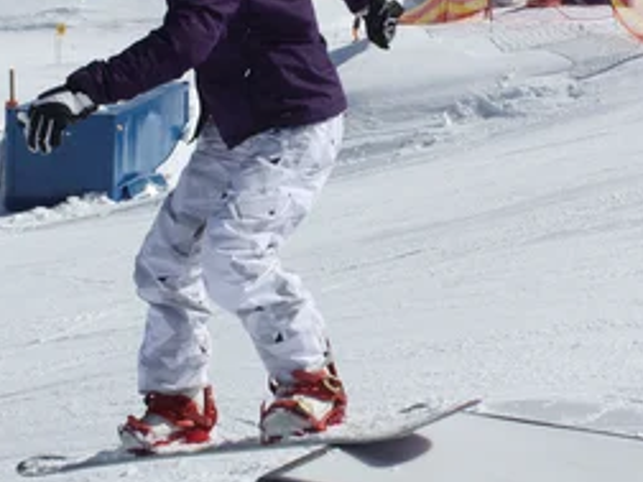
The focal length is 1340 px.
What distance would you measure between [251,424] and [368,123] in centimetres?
1312

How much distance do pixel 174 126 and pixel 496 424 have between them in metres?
15.2

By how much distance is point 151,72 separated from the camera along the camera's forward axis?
3732mm

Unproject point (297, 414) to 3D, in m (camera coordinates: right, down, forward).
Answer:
(-0.08, 0.54, 4.19)

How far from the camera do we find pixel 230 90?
4232mm

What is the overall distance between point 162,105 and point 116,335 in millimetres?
9619

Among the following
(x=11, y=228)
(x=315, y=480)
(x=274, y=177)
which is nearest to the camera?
(x=315, y=480)

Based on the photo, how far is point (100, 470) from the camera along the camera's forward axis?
14.9 feet

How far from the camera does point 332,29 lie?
114 ft

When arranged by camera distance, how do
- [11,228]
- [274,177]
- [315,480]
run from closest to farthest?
1. [315,480]
2. [274,177]
3. [11,228]

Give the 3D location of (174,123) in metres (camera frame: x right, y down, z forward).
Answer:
(-2.06, -1.65, 18.70)

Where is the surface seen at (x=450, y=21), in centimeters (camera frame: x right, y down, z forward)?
(229, -390, 2366)

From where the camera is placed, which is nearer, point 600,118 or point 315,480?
point 315,480

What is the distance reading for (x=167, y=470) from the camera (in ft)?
14.5

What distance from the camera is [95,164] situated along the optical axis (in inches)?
651

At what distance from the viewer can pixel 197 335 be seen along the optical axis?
449 centimetres

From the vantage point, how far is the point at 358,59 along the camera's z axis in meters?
20.1

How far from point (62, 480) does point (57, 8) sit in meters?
42.5

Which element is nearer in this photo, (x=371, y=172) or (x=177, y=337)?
(x=177, y=337)

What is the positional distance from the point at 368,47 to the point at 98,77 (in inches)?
679

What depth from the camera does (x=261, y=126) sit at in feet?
13.9

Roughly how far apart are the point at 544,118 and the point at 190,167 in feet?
43.7

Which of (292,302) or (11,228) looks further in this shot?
(11,228)
